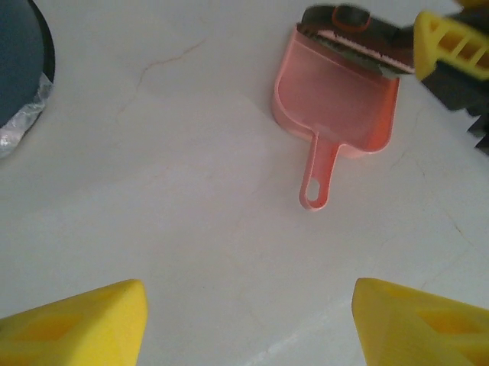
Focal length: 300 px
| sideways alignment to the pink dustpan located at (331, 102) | 9.5 cm right |
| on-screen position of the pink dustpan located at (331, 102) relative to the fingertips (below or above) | above |
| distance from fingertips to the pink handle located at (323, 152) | 23.5 cm |
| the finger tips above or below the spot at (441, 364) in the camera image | above |
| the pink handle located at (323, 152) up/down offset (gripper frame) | 3.3 cm down |
